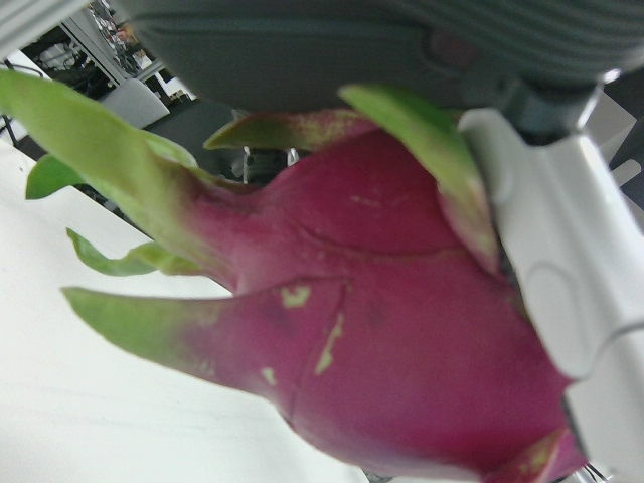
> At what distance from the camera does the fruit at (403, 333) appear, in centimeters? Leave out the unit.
9.6
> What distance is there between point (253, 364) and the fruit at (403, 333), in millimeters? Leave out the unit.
37
